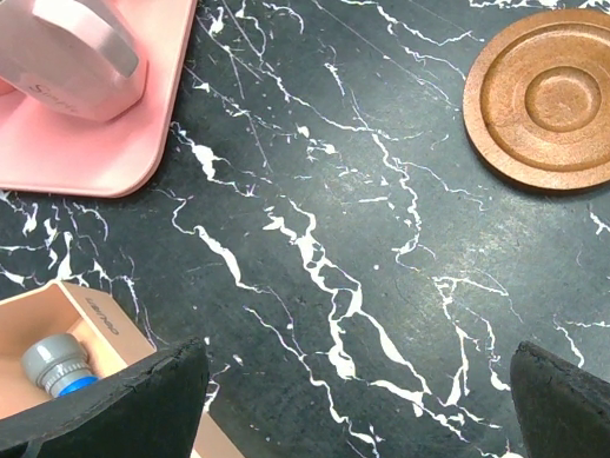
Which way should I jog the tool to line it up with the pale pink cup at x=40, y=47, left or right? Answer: It's left for the pale pink cup at x=40, y=47.
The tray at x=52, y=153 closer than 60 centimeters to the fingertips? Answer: yes
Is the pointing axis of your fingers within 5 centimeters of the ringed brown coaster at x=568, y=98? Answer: no
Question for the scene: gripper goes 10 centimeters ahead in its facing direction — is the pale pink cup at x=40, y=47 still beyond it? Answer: yes
